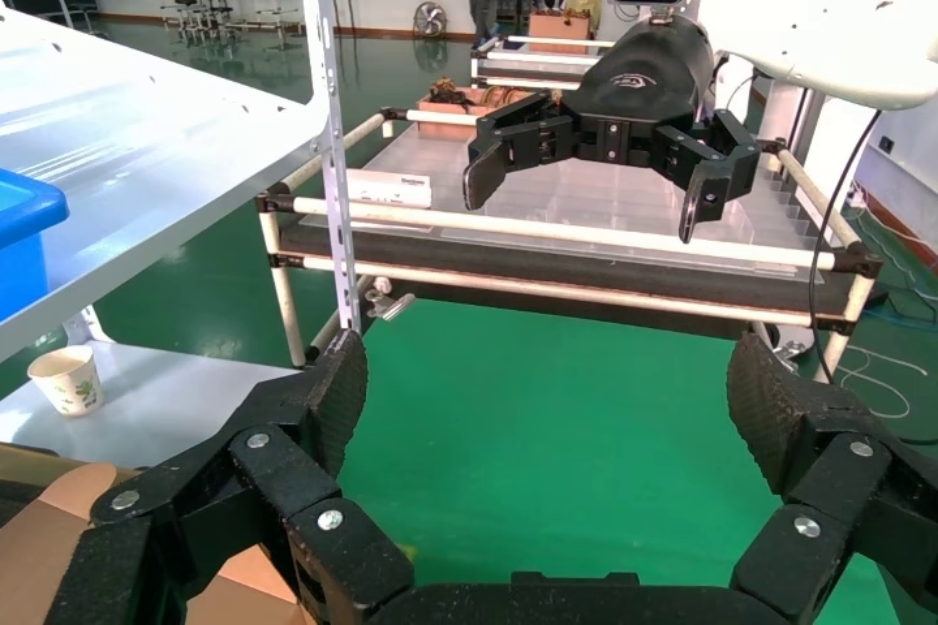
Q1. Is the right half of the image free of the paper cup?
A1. Yes.

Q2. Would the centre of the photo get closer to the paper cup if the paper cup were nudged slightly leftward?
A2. No.

